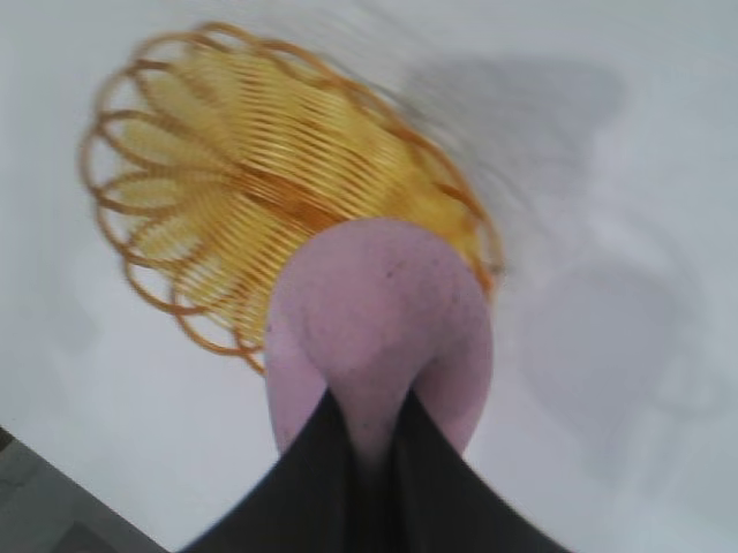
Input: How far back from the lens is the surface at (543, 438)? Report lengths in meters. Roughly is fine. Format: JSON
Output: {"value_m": 0.26}
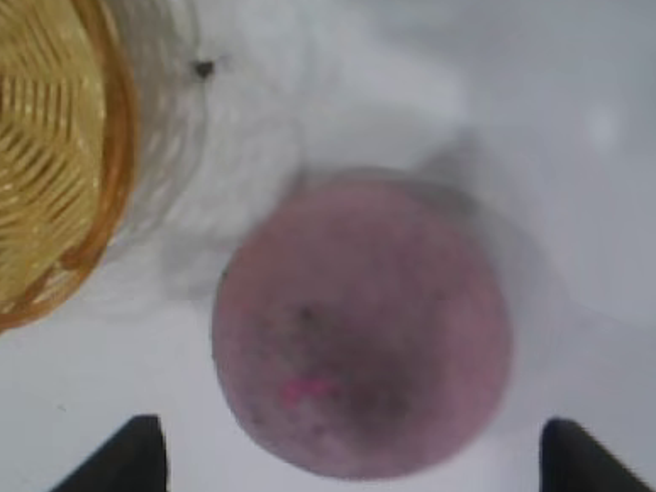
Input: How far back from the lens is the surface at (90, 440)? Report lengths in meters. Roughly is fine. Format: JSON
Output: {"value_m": 0.24}
